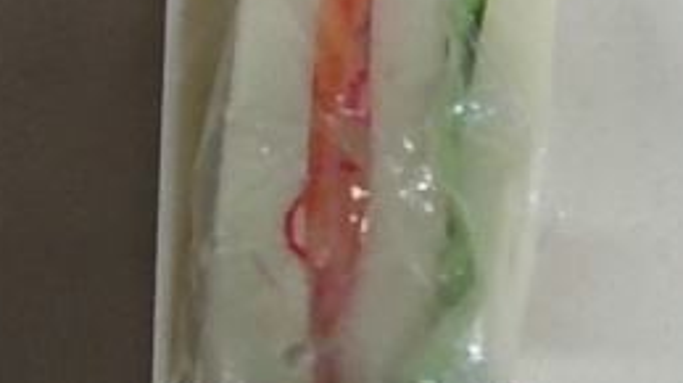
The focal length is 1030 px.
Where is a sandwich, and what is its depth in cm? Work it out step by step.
Location: (381, 112)
Edge pixels: (196, 240), (529, 276)
Size in the image = √((529 − 196)² + (276 − 240)²) = 335 px
Physical size ≈ 4.6 cm
Distance = focal length × physical size / size in the image = 1030 × 4.6 / 335 = 14.1 cm
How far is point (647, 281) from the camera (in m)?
0.22
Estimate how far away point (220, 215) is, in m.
0.14
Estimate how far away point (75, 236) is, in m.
0.22
